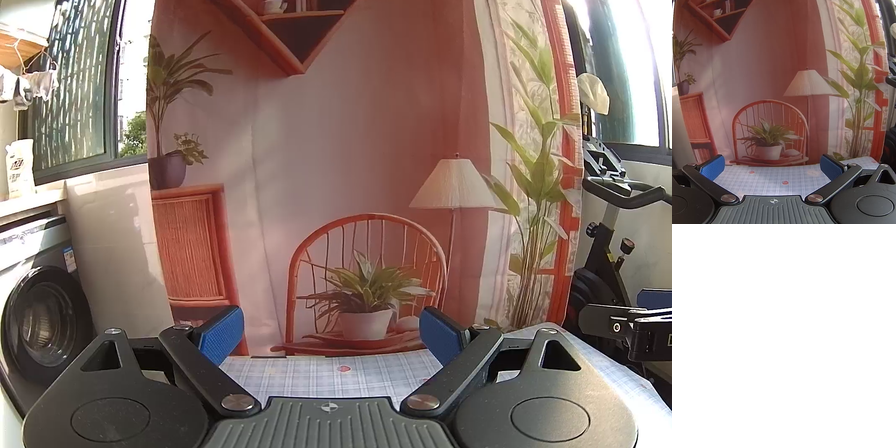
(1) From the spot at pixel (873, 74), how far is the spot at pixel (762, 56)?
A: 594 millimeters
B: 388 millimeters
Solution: A
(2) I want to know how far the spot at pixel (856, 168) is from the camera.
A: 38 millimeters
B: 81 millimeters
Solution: B
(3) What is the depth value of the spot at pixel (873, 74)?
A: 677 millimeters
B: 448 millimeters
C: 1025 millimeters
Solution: A
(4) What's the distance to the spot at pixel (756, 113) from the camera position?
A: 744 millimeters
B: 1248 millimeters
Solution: A
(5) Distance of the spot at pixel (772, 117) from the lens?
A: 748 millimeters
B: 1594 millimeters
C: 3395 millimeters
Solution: A
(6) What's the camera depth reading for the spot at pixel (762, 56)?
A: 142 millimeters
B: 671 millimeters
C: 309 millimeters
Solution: B
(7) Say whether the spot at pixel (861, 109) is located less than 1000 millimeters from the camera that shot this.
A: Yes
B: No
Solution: A
